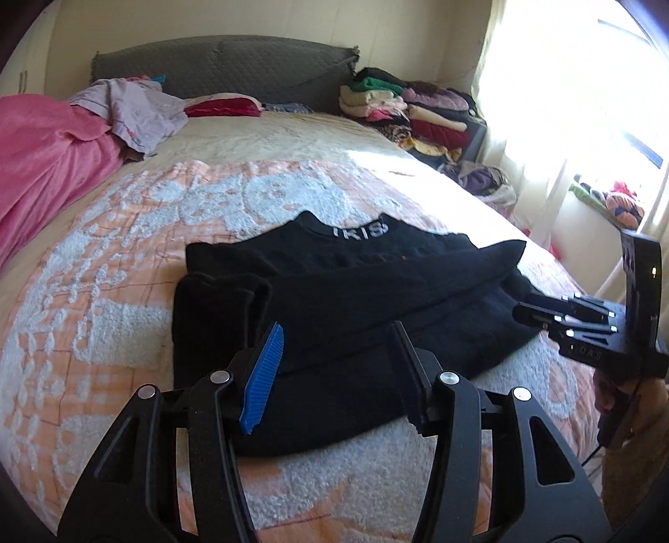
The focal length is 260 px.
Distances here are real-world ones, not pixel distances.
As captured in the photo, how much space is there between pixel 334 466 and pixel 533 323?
0.652ft

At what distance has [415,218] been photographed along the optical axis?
1.481 ft

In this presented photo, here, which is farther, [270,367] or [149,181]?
[149,181]

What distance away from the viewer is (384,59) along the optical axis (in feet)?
5.780

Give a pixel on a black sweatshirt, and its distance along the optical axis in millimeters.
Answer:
(334, 284), 213 millimeters

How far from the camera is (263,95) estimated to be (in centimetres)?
149.7

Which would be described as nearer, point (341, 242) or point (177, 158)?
point (341, 242)

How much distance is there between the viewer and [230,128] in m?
0.871

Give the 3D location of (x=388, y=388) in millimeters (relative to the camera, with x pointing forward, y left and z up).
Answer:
(172, -40, -90)

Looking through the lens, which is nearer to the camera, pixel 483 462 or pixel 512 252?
pixel 483 462

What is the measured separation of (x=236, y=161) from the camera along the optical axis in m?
0.549

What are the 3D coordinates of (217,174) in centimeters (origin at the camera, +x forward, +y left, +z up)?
(45.6, 23.4, 18.3)

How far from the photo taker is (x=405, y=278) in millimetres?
236

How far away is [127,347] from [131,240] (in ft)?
0.570

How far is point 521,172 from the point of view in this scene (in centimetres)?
131.9

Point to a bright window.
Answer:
(585, 83)

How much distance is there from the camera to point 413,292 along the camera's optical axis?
228mm

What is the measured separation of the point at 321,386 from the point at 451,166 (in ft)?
5.749

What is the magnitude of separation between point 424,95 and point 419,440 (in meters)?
1.969
